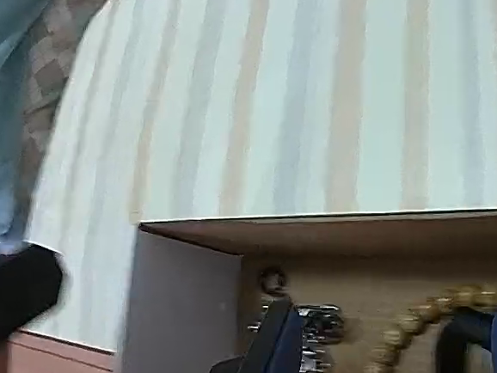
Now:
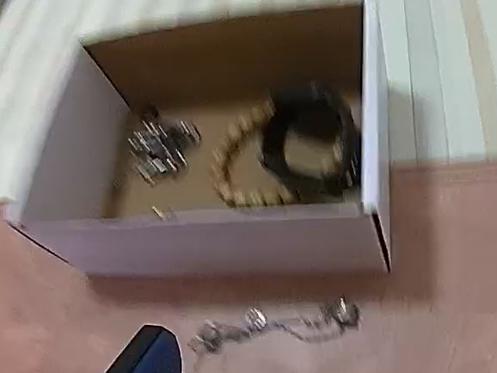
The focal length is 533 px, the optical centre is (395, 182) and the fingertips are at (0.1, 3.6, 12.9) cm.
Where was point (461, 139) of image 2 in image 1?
out of view
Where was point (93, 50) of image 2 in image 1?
[168, 232]
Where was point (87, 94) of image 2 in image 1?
[172, 281]
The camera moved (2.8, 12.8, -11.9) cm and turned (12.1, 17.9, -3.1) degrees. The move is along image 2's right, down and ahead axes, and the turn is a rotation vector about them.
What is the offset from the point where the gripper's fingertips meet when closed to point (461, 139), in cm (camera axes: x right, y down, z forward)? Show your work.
Match in image 1: out of view, so can't triangulate
Estimated depth ~ 29.2 cm
Right of the camera = (x - centre x) * depth / focal length = (461 - 395) * 29.2 / 533 = 3.6 cm
Down from the camera = (y - centre y) * depth / focal length = (139 - 182) * 29.2 / 533 = -2.4 cm
Offset = (right, down, depth) - fingertips = (3.6, -2.4, 29.2) - (0.1, 3.6, 12.9) = (3.5, -6.0, 16.3) cm
Would closing now pinch that exact spot? no
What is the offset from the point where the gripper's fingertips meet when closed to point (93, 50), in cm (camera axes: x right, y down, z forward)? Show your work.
Match in image 1: (168, 232)
Lens distortion: too large to triangulate
Estimated depth ~ 27.1 cm
Right of the camera ~ -17.9 cm
Down from the camera ~ -7.8 cm
Offset = (right, down, depth) - fingertips = (-17.9, -7.8, 27.1) - (0.1, 3.6, 12.9) = (-18.0, -11.4, 14.2) cm
Would closing now pinch that exact spot? no
